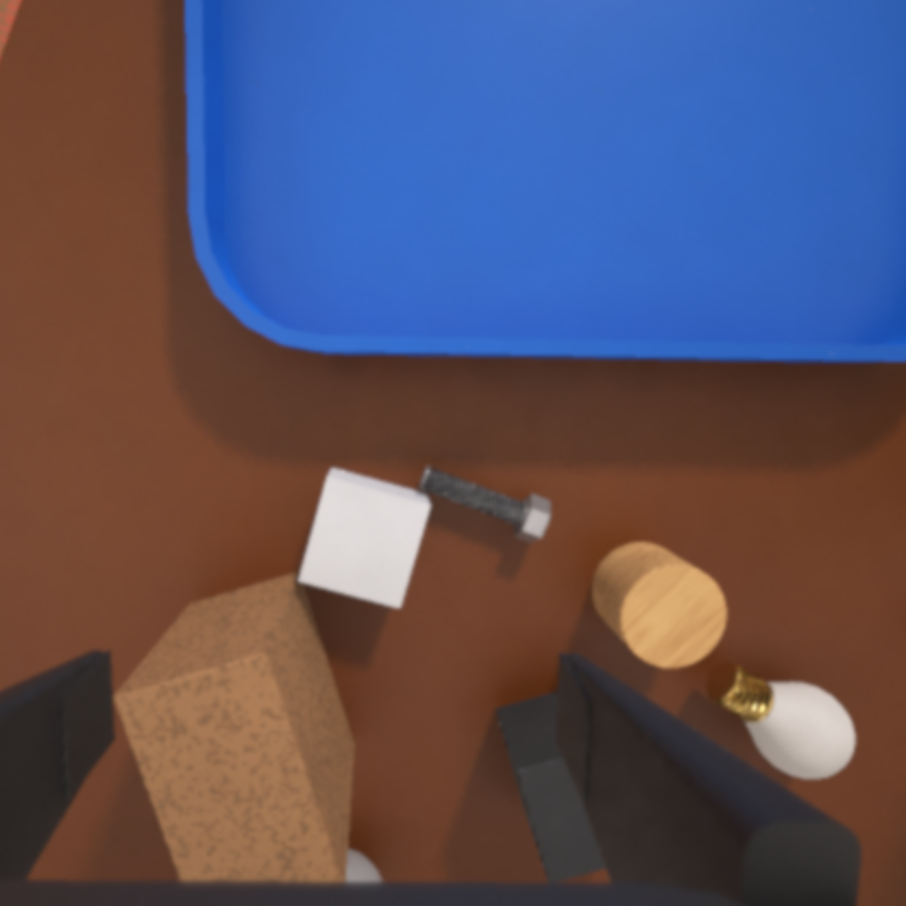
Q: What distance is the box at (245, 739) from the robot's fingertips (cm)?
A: 8.4
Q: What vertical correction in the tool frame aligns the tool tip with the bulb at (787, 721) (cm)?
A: down 6.9
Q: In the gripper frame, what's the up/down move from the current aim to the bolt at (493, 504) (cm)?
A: up 0.9
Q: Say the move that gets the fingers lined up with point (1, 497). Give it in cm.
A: left 14.2, up 1.0
